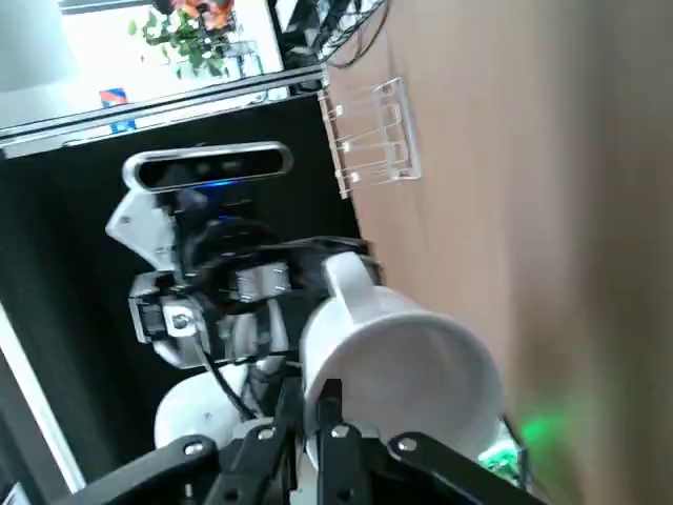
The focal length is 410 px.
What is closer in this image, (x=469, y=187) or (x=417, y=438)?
(x=417, y=438)

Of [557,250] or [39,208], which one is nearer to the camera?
[557,250]

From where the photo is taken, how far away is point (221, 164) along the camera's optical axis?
0.251 m

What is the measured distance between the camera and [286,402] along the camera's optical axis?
129mm

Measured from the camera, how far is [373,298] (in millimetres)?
157

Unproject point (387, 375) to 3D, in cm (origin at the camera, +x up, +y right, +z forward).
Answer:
(-5.6, 2.3, 18.7)

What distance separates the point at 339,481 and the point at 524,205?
664 mm

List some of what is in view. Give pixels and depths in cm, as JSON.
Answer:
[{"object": "white cup", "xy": [410, 368], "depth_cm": 18.5}]

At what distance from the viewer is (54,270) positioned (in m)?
1.301

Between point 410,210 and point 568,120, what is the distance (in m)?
0.536

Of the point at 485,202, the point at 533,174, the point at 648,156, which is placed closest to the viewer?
the point at 648,156

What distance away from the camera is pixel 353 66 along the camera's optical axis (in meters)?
1.109

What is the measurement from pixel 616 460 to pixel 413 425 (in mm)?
661

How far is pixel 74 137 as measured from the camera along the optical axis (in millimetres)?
1270

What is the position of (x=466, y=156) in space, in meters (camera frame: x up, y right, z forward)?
(0.184, 0.241, 0.762)

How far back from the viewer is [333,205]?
1.563 meters

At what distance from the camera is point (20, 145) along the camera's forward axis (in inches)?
48.23

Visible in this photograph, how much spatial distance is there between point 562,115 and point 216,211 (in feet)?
1.629
